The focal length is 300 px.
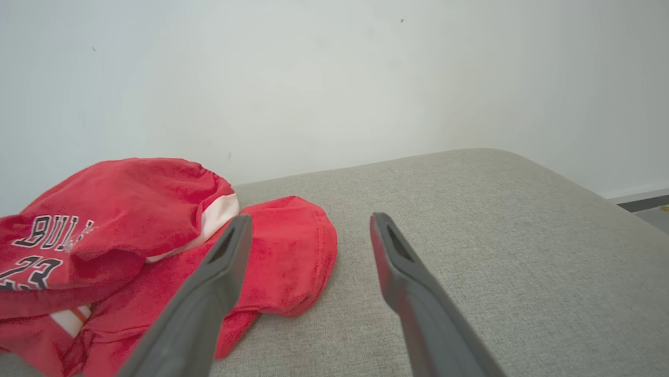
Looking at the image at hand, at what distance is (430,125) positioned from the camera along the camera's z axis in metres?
0.651

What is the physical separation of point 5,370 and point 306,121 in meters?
0.552

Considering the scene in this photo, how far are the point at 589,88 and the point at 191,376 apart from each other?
861mm

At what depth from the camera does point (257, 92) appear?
594 mm

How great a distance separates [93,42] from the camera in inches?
20.85

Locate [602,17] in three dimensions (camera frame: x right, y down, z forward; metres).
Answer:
(0.523, -0.335, 0.593)

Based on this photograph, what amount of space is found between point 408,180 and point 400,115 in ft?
0.899

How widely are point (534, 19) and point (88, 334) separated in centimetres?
80.6

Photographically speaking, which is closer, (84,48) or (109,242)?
(109,242)

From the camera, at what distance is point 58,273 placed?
153 millimetres

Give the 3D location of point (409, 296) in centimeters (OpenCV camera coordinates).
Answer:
(2.0, 2.8, 7.5)

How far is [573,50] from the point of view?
0.615m

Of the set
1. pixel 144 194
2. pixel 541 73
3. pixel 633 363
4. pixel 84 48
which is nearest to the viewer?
pixel 633 363

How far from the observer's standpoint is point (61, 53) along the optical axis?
529 mm

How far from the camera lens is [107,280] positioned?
0.173 meters

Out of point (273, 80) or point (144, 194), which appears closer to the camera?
point (144, 194)

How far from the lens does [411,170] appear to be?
0.435 m

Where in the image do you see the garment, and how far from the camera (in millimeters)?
[116,247], 167 millimeters
